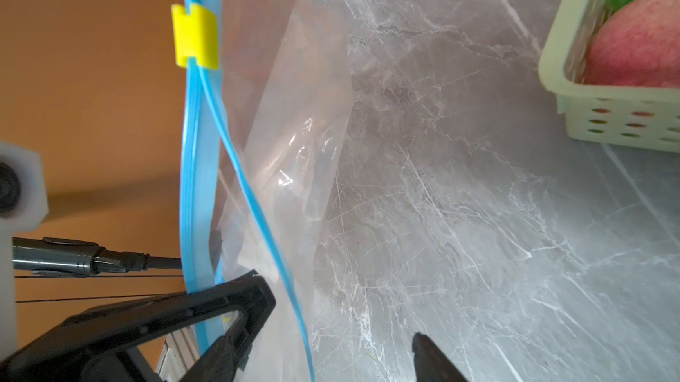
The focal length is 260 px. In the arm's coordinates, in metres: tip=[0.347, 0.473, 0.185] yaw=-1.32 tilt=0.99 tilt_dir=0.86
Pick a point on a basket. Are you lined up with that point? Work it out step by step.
Basket: at (629, 118)
Going straight down, the gripper lands at: (457, 315)
Offset right in the image ≈ 0.111 m
Offset up in the image ≈ 0.102 m
Image right, in the arm's axes = (cos(yaw), sin(yaw)) = (cos(-1.32), sin(-1.32)) = (0.248, -0.969)
Image up, in the arm's axes = (-sin(yaw), cos(yaw)) = (0.969, 0.248)
Move = offset right × image right + offset up × image up = 0.111 × (0.248, -0.969) + 0.102 × (0.969, 0.248) = (0.126, -0.082) m
Target = tip + move = (0.347, 0.473) + (0.126, -0.082) = (0.473, 0.391) m
Distance to move = √(0.126² + (-0.082)²) = 0.150 m
Lined up (within 0.02 m)? 0.150 ≥ 0.02, so no
